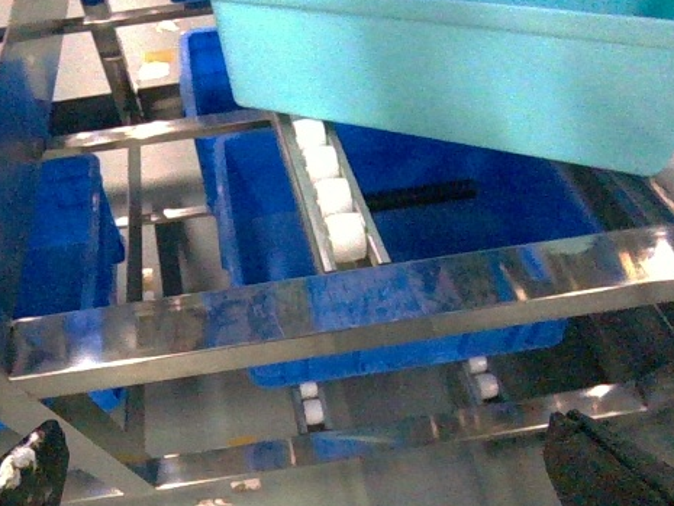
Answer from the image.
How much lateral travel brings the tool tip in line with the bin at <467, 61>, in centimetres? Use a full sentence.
Centering the tool tip on the bin at <467, 61> calls for a sideways translation of 12.2 centimetres to the right.
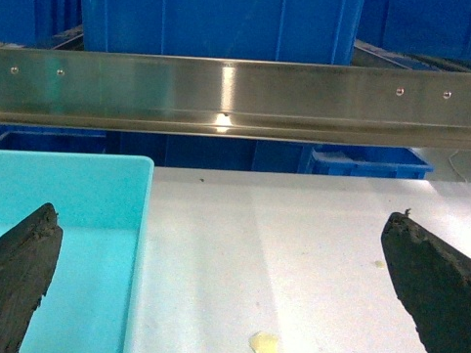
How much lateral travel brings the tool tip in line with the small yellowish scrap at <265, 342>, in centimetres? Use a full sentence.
Centering the tool tip on the small yellowish scrap at <265, 342> calls for a sideways translation of 6.3 centimetres to the right.
